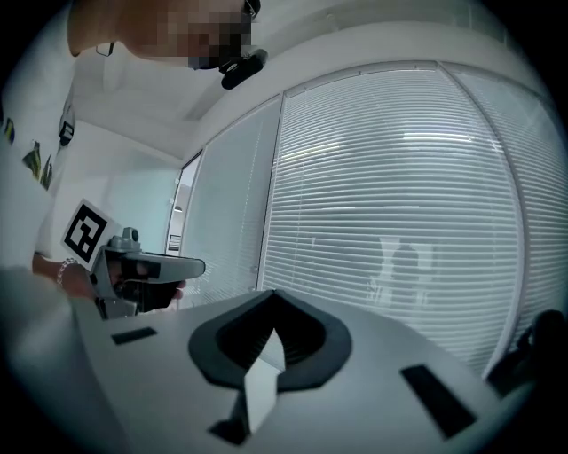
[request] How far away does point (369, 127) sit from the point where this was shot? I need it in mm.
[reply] 430 millimetres
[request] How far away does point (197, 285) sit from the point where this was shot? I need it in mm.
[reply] 913 millimetres
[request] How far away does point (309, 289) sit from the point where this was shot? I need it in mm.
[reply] 465 millimetres
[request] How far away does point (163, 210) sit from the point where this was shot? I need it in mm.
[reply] 1693 millimetres
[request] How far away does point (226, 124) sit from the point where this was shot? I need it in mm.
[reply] 1129 millimetres
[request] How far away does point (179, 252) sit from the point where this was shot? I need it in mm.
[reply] 1215 millimetres
